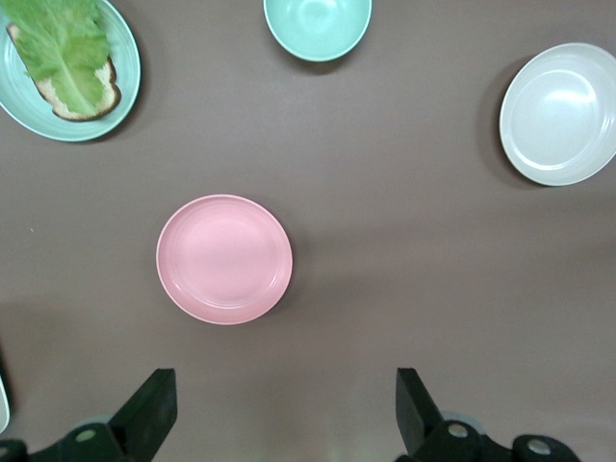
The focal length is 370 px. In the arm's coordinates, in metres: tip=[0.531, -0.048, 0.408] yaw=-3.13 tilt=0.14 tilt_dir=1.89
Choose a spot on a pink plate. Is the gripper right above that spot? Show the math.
Pink plate: pixel (223, 252)
Where the gripper would land: (292, 217)
Error right in the image ≈ -0.106 m
Error up in the image ≈ -0.050 m
Image right, in the arm's axes = (cos(yaw), sin(yaw)) = (cos(-3.13), sin(-3.13)) = (-1.000, -0.012)
Image up, in the arm's axes = (-sin(yaw), cos(yaw)) = (0.012, -1.000)
Move = error right × image right + error up × image up = -0.106 × (-1.000, -0.012) + (-0.050) × (0.012, -1.000) = (0.105, 0.051) m
New position = tip + move = (0.531, -0.048) + (0.105, 0.051) = (0.636, 0.003) m
Distance to move = √(0.105² + 0.051²) = 0.117 m
Lined up (within 0.02 m)? 0.117 ≥ 0.02, so no
